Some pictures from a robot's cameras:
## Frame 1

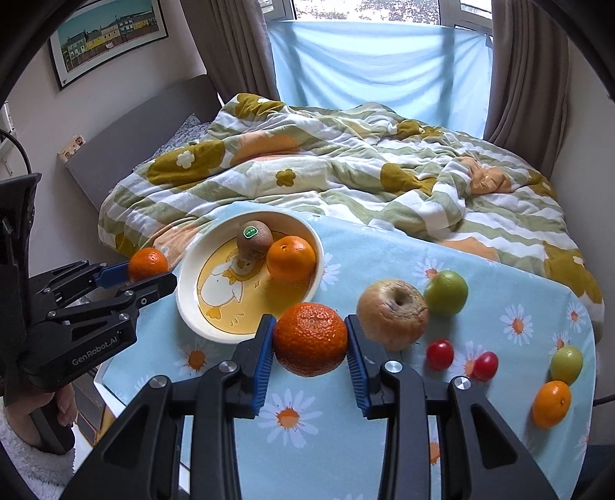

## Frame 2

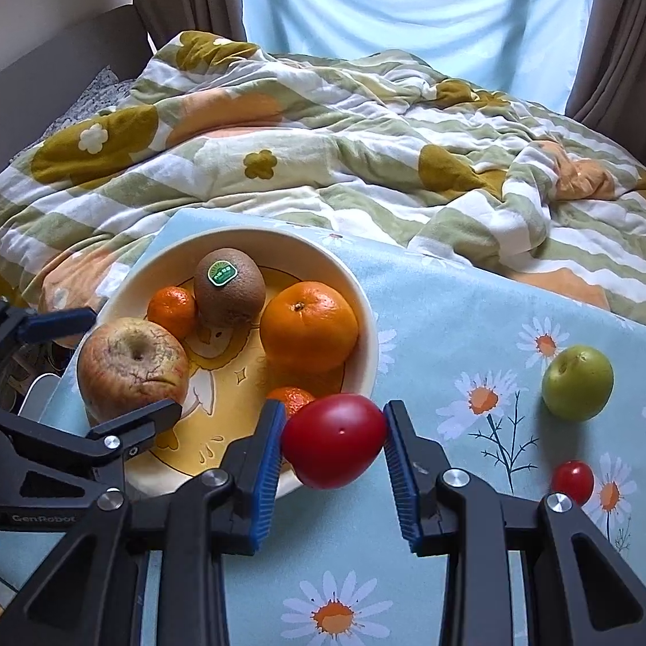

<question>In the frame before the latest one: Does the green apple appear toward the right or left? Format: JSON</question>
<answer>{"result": "right"}</answer>
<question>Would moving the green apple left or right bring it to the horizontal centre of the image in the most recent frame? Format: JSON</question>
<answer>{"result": "left"}</answer>
